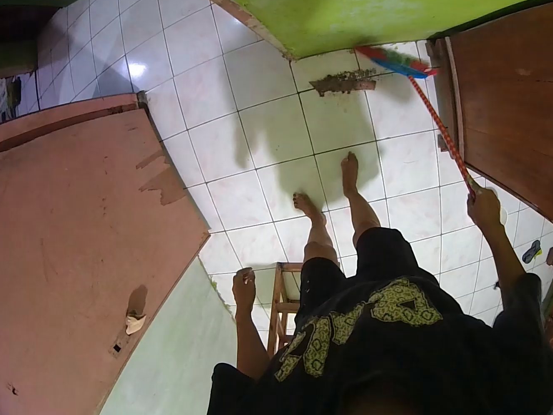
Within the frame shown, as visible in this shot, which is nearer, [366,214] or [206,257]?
[366,214]

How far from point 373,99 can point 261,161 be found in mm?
608

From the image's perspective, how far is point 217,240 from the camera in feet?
4.912

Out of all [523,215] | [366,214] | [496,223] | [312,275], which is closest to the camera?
[496,223]

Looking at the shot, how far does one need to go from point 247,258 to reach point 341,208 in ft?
2.075

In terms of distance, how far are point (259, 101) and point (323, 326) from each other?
3.430ft

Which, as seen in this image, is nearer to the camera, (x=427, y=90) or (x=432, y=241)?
(x=427, y=90)

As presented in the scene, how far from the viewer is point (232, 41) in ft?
3.370

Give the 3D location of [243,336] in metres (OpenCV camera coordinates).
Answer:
(-0.078, 0.278, 0.502)

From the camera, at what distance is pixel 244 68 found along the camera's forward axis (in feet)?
3.485

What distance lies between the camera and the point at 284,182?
1.265 m

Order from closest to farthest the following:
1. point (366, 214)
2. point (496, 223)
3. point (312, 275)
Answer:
1. point (496, 223)
2. point (312, 275)
3. point (366, 214)

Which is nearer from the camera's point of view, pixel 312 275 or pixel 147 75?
pixel 312 275

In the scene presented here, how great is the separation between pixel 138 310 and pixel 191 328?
2.019 feet

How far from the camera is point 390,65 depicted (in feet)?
2.618

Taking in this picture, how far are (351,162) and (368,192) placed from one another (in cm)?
17.7

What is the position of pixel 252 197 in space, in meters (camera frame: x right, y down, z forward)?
(-0.122, -0.052, 1.321)

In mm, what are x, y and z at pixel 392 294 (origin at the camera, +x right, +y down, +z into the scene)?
(142, 111, 286)

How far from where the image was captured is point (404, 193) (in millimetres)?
1157

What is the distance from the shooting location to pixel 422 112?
98.8 cm

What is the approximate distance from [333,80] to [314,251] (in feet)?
2.428

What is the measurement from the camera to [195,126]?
1.218 meters

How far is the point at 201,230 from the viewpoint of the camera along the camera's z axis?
4.534 ft
